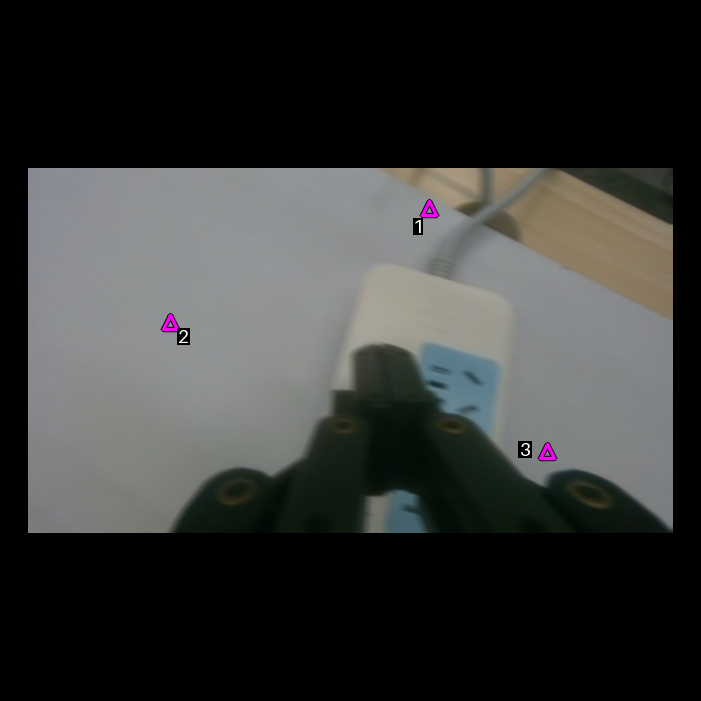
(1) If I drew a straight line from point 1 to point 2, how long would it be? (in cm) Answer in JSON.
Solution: {"result_cm": 16.2}
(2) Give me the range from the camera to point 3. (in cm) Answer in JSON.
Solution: {"result_cm": 16.6}
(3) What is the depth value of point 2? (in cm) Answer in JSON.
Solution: {"result_cm": 16.6}
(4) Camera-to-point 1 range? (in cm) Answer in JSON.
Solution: {"result_cm": 20.3}
